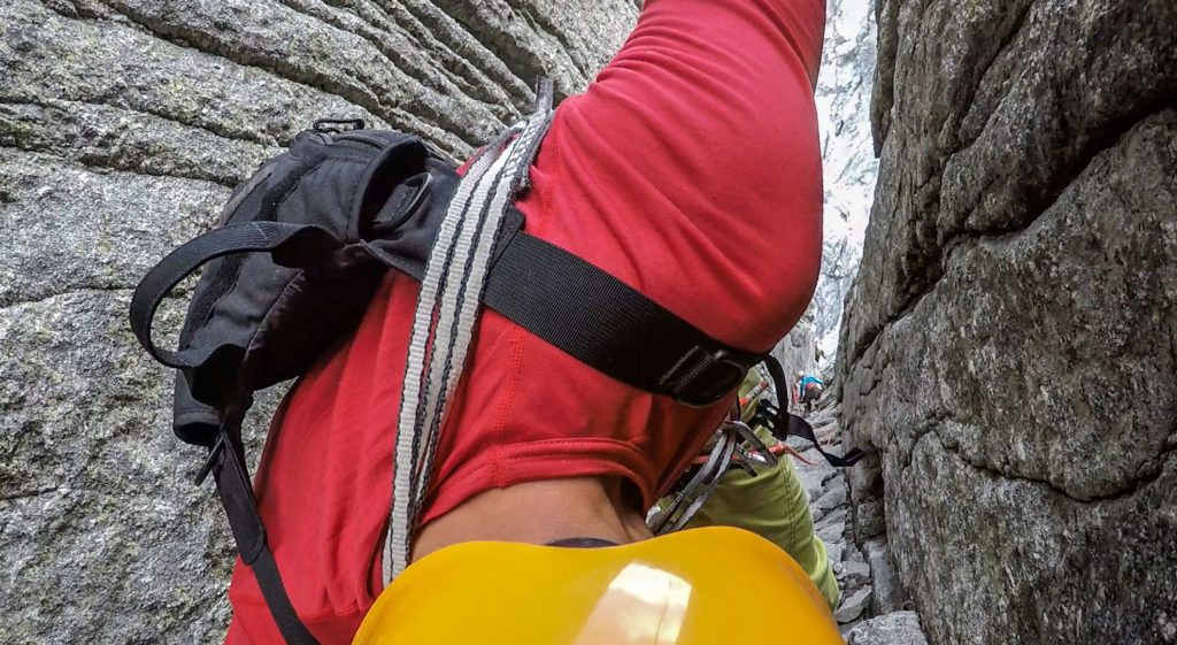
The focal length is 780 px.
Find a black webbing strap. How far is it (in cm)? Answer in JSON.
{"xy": [609, 324], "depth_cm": 46.5}
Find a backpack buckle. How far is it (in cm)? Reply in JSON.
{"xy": [706, 376], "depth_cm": 49.9}
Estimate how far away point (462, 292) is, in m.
0.476
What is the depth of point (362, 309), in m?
0.542
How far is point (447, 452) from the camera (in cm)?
48.2
